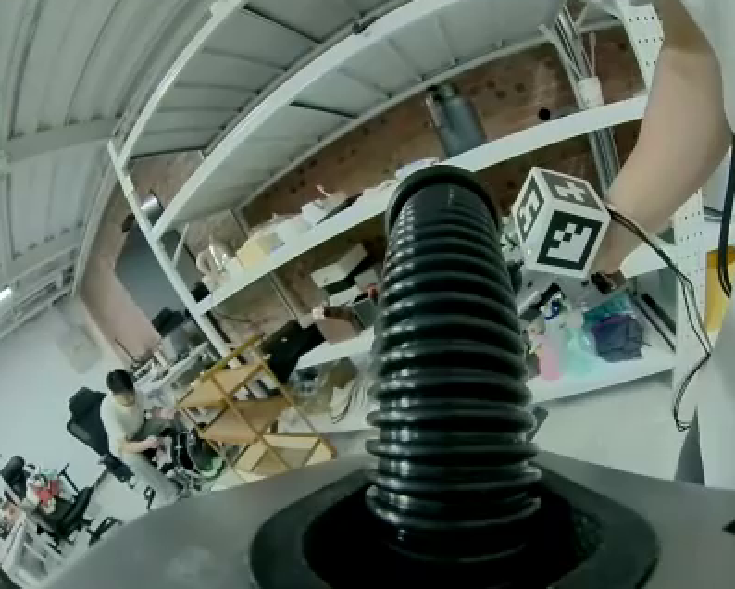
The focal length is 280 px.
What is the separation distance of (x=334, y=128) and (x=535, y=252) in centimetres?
138.5

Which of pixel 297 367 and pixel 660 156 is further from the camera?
pixel 297 367

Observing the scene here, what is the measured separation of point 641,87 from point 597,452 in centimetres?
158.4

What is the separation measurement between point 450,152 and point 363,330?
0.711 metres

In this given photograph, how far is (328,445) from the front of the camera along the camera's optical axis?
55.11 inches

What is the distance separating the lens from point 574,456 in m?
0.706

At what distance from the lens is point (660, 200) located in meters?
0.156

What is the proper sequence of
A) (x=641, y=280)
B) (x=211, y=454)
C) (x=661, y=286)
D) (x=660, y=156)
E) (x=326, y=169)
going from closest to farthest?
1. (x=660, y=156)
2. (x=661, y=286)
3. (x=641, y=280)
4. (x=326, y=169)
5. (x=211, y=454)

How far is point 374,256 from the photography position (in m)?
1.624

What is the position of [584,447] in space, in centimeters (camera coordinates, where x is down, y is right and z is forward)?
(55.2, 73.6, 70.8)

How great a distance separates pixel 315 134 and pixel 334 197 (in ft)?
1.242

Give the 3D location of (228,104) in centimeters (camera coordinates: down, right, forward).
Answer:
(-99.2, -78.4, 135.3)

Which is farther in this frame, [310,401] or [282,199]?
[282,199]

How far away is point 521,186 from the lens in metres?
1.150

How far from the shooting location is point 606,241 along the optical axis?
0.212 metres

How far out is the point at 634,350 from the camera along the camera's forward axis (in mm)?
698

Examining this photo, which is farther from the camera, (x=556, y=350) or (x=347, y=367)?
(x=347, y=367)

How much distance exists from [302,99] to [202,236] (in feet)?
5.383

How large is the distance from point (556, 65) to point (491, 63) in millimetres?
291

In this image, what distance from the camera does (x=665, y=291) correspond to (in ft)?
2.528

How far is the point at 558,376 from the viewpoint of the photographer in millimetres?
859

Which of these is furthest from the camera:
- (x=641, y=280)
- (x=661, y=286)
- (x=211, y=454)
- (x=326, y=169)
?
(x=211, y=454)

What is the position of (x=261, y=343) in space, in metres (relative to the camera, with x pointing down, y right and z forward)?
(0.253, -0.566, 1.505)
